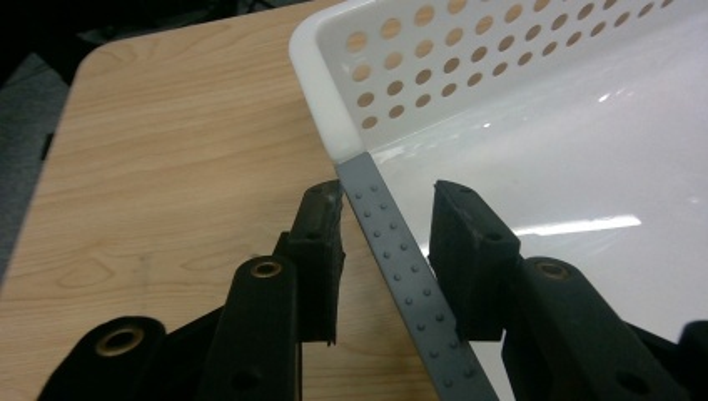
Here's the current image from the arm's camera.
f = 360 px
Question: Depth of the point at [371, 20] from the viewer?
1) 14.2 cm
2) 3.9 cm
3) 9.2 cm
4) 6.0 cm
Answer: 1

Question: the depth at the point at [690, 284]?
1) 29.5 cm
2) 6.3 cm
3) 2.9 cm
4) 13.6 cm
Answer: 4

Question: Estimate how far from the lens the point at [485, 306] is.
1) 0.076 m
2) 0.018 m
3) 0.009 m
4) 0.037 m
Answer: 1

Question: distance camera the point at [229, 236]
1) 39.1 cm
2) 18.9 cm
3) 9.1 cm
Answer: 2

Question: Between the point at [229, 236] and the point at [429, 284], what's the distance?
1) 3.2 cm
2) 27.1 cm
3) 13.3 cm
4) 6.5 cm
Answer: 3

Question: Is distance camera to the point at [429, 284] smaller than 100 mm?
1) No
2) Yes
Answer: 2

